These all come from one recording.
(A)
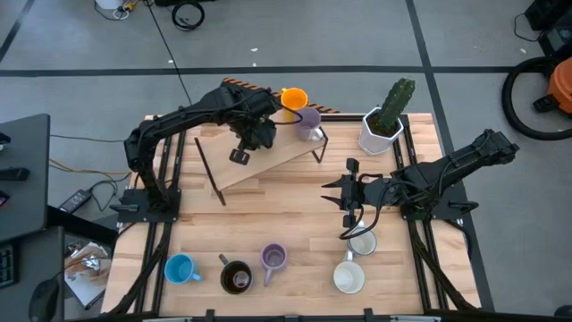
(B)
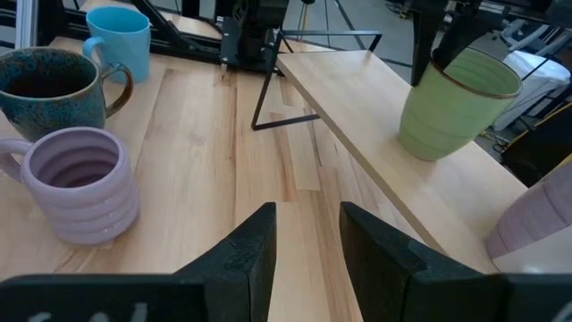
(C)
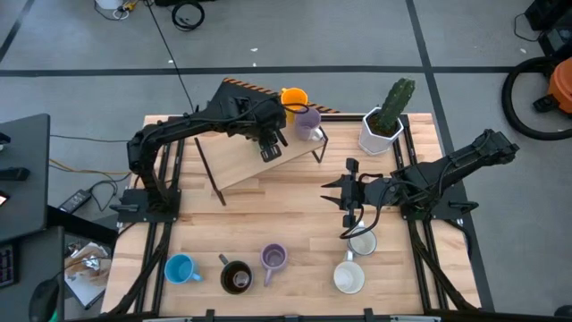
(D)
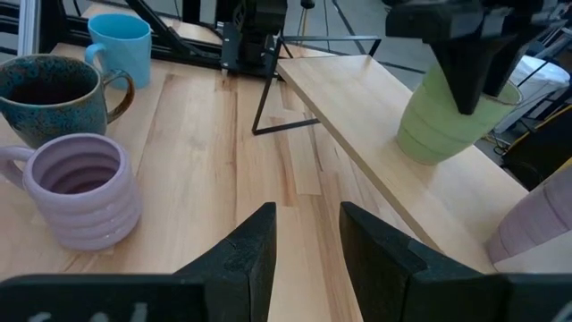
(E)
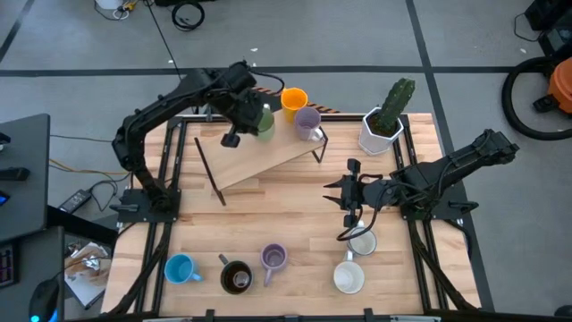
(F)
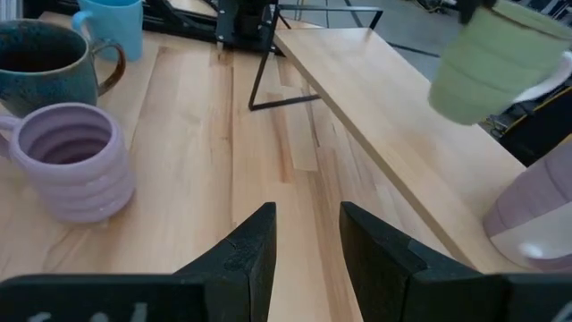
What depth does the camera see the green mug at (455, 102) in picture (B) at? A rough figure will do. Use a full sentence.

The distance between the camera and the green mug at (455, 102) in picture (B) comes out to 0.27 m.

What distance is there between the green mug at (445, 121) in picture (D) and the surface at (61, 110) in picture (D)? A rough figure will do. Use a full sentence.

Between the green mug at (445, 121) in picture (D) and the surface at (61, 110) in picture (D), the distance is 0.40 m.

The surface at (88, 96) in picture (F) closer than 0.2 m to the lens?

No.

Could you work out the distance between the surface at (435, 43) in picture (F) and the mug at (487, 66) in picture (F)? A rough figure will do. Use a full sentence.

From the surface at (435, 43) in picture (F) to the mug at (487, 66) in picture (F) it is 3.48 m.

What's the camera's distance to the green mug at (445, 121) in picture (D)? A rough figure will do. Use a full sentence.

The range from the camera to the green mug at (445, 121) in picture (D) is 0.29 m.

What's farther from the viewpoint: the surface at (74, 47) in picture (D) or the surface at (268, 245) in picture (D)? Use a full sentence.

Looking at the surface at (74, 47) in picture (D) and the surface at (268, 245) in picture (D), the one further back is the surface at (74, 47) in picture (D).

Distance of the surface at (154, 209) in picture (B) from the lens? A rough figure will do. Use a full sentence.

The surface at (154, 209) in picture (B) lies at roughly 0.36 m from the camera.

